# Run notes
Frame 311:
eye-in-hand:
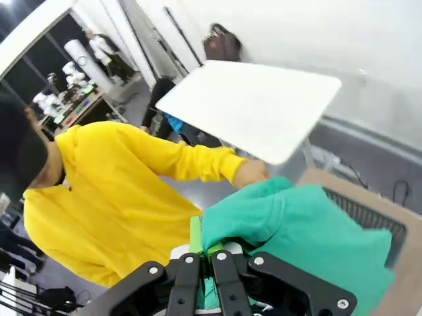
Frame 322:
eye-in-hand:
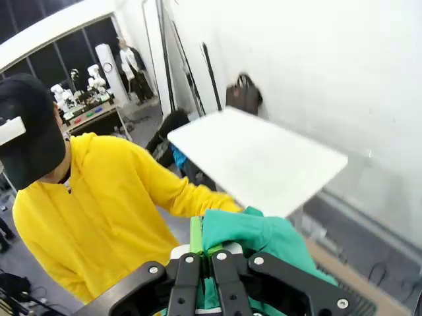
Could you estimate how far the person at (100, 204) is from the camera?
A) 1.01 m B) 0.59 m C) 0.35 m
B
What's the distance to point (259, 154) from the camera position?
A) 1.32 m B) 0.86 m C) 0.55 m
A
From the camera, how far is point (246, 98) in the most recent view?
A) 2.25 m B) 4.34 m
A
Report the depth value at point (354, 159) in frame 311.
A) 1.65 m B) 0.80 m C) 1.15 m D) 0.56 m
A
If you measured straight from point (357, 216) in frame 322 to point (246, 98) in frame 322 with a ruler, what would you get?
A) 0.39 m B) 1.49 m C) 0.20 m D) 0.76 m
B
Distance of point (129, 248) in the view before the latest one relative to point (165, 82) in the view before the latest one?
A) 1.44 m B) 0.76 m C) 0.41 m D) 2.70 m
D
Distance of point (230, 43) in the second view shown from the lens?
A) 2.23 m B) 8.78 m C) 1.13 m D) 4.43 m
A
